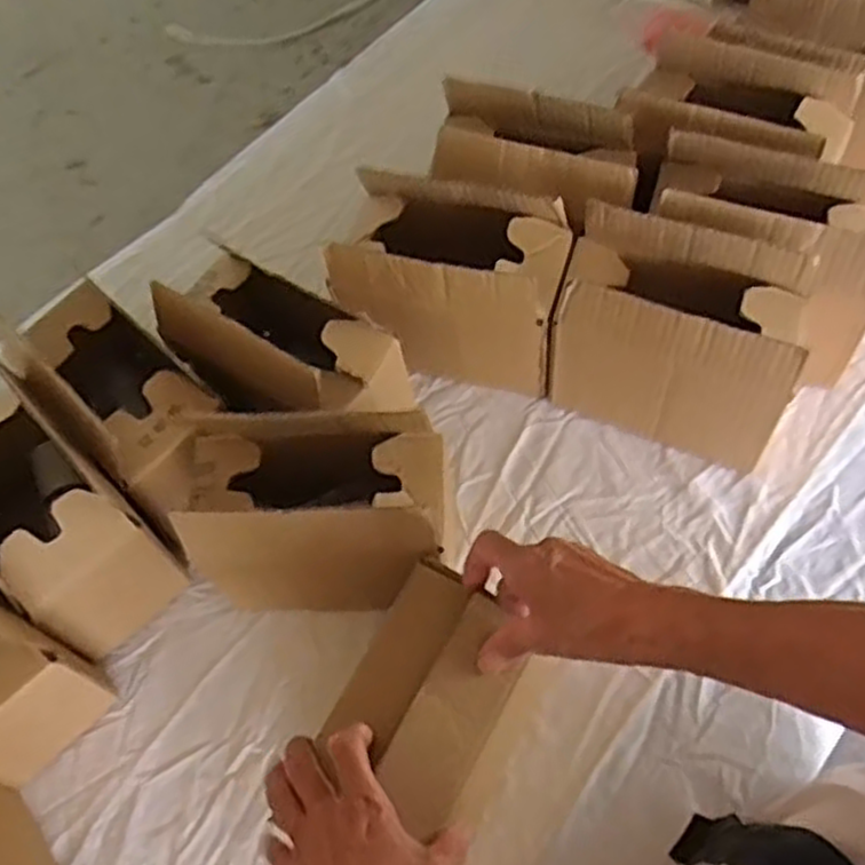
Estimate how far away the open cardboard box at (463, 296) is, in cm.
71.3
